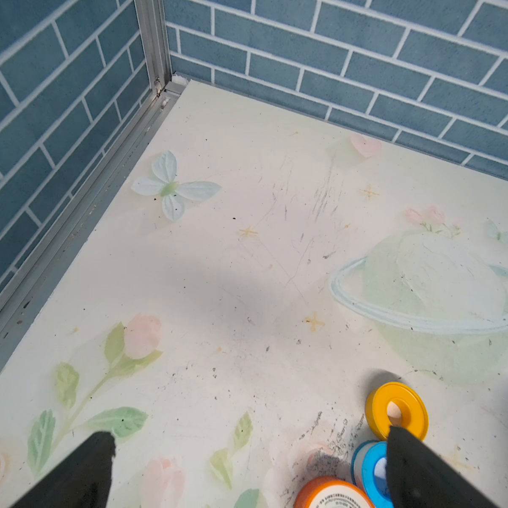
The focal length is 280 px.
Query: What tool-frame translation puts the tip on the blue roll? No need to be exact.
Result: 109 mm right, 176 mm down and 92 mm forward in the hand's frame.
